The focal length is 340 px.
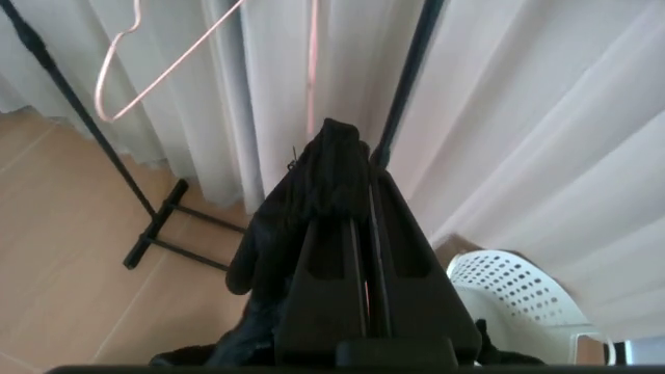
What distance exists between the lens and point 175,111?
1.09 m

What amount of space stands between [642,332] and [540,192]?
752mm

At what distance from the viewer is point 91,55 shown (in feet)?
3.29

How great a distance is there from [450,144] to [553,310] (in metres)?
0.69

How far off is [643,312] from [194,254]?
1499mm

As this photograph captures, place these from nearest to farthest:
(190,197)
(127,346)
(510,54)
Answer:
(510,54), (127,346), (190,197)

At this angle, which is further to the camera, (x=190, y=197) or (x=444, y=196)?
(x=190, y=197)

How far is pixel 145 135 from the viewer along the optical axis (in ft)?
4.44

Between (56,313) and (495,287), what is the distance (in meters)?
1.56

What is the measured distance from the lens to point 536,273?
42.14 inches

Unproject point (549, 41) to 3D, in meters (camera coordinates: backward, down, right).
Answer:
(-0.522, -0.227, 0.343)

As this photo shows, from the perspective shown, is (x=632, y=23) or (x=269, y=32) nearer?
(x=632, y=23)

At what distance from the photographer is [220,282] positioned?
1271 millimetres

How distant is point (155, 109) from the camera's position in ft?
3.60

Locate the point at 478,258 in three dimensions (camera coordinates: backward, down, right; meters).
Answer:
(-1.108, 0.237, 0.491)

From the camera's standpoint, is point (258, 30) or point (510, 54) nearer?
point (510, 54)

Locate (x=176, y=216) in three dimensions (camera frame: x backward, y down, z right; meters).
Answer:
(-1.401, 0.126, -0.635)

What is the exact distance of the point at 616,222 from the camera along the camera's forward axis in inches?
30.52

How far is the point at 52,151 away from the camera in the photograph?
4.991ft

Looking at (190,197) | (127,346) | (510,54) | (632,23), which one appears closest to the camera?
(632,23)

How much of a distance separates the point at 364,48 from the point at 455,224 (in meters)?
0.61

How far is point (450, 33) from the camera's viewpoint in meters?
0.55

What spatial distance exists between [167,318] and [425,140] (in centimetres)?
106.1
